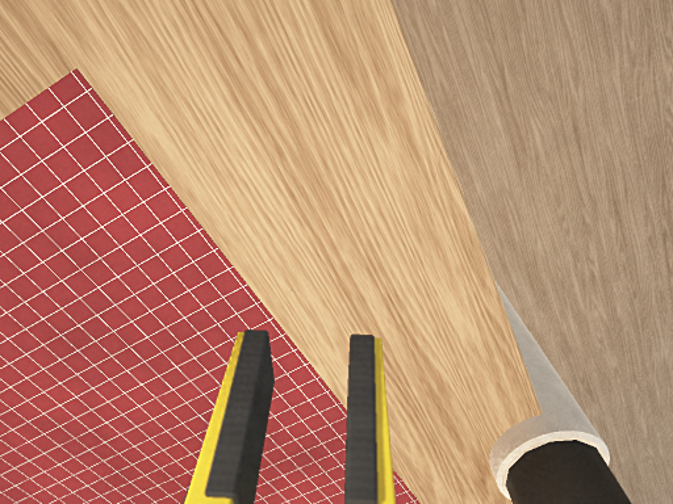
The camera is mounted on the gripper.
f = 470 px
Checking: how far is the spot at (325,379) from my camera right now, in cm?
33.9 centimeters
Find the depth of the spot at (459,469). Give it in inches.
15.5 inches
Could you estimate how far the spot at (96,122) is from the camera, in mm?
246 millimeters
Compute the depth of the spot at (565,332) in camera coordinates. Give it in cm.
134.9 centimeters
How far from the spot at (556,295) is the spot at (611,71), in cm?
57.8 centimeters
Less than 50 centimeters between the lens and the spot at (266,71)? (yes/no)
Yes
